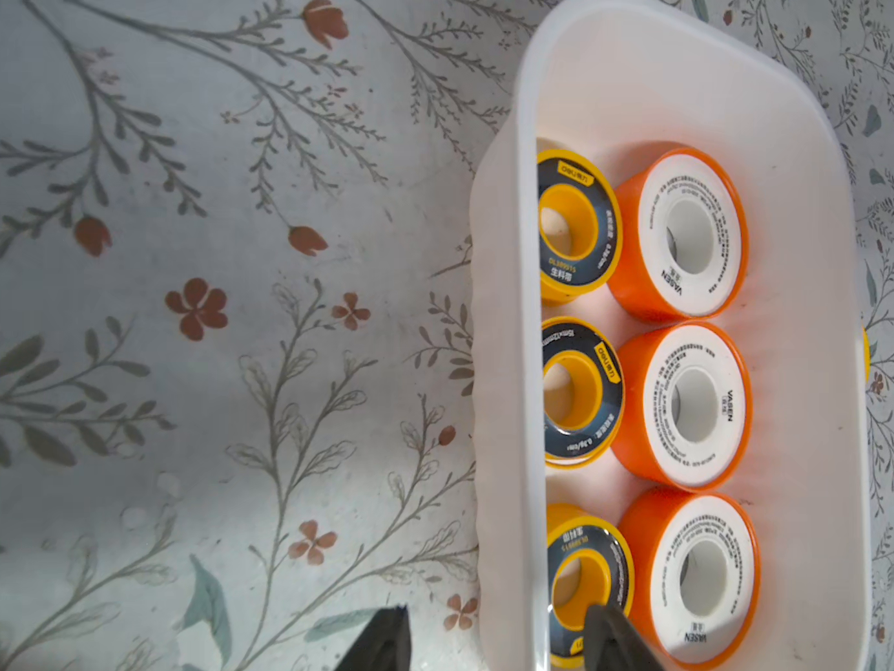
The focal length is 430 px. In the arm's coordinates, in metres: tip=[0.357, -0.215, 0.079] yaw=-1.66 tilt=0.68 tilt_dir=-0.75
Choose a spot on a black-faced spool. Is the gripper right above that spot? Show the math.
Black-faced spool: pixel (582, 583)
Where the gripper would land: (421, 538)
Gap right in the image: about 0.065 m
Gap up in the image: about -0.023 m
Image right, in the arm's axes = (cos(yaw), sin(yaw)) = (cos(-1.66), sin(-1.66)) = (-0.089, -0.996)
Image up, in the arm's axes = (-sin(yaw), cos(yaw)) = (0.996, -0.089)
Move = gap right * image right + gap up * image up = 0.065 * (-0.089, -0.996) + (-0.023) * (0.996, -0.089) = (-0.029, -0.063) m
Target = tip + move = (0.357, -0.215) + (-0.029, -0.063) = (0.328, -0.278) m
Length of the move = sqrt((-0.029)^2 + (-0.063)^2) = 0.069 m
Lined up (within 0.02 m)? 0.069 >= 0.02, so no
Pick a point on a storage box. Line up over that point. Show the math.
Storage box: pixel (798, 402)
Where the gripper would land: (421, 538)
Gap right in the image: about 0.166 m
Gap up in the image: about 0.047 m
Image right, in the arm's axes = (cos(yaw), sin(yaw)) = (cos(-1.66), sin(-1.66)) = (-0.089, -0.996)
Image up, in the arm's axes = (-sin(yaw), cos(yaw)) = (0.996, -0.089)
Move = gap right * image right + gap up * image up = 0.166 * (-0.089, -0.996) + 0.047 * (0.996, -0.089) = (0.032, -0.170) m
Target = tip + move = (0.357, -0.215) + (0.032, -0.170) = (0.389, -0.385) m
Length of the move = sqrt(0.032^2 + (-0.170)^2) = 0.173 m
Lined up to begin with (within 0.02 m)? 0.173 >= 0.02, so no
